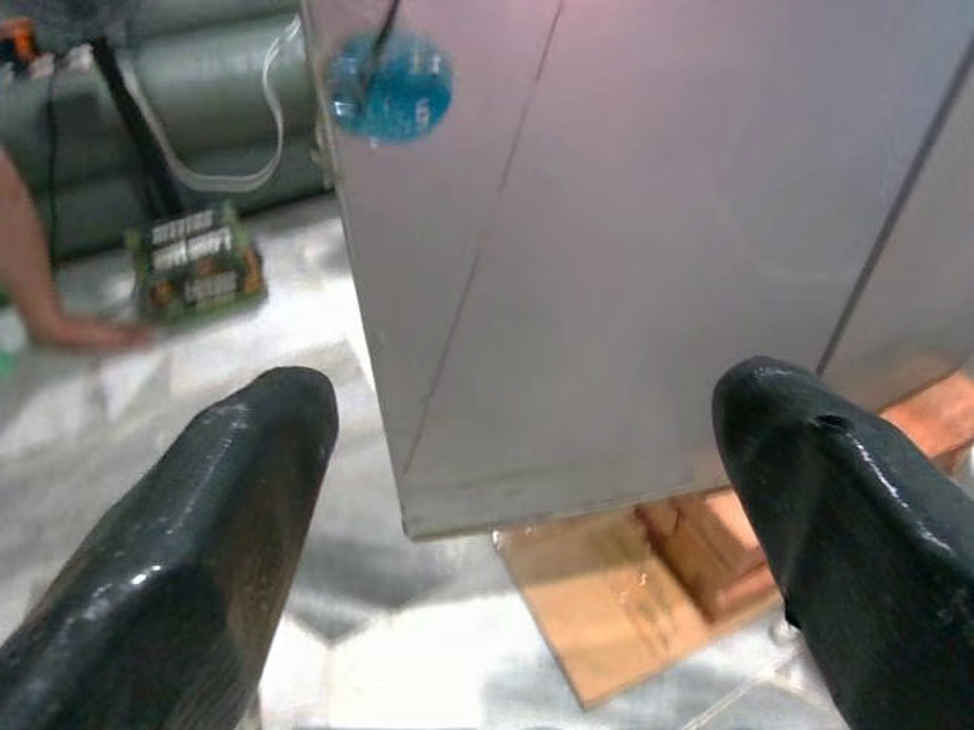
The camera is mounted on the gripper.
**Does the blue round label near (388, 87) fit in 3 cm of space side to side? Answer in JSON.**
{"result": false}

